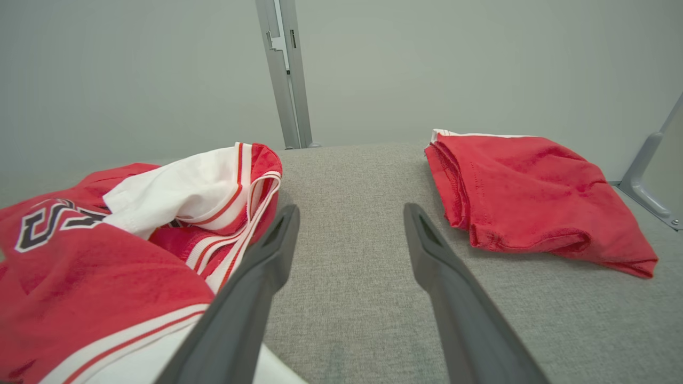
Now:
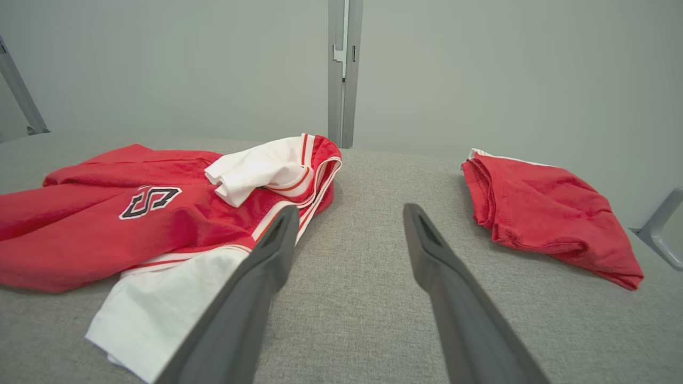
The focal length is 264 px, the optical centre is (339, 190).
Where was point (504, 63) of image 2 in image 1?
[458, 27]
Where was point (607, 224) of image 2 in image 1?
[605, 199]
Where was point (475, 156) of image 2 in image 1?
[438, 138]
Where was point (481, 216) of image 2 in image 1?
[453, 216]
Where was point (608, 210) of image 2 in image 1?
[602, 180]
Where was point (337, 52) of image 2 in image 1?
[274, 40]
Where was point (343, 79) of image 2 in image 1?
[288, 71]
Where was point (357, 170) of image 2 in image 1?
[304, 176]
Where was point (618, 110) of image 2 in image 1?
[583, 61]
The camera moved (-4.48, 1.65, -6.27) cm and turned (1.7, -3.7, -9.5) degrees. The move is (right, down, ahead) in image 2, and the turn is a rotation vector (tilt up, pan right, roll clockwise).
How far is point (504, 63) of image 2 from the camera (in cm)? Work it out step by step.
Same point in image 1: (458, 27)
Lens distortion: small
Corrected for the turn = (458, 27) rotated by (-1.7, 3.7, 9.5) degrees = (502, 56)
Parallax in y = 56 - 63 = -7 px, too small to triangulate
Estimated depth ≈ 60.6 cm
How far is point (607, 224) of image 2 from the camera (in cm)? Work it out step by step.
Same point in image 1: (605, 199)
Lens distortion: too large to triangulate
Estimated depth ≈ 26.3 cm
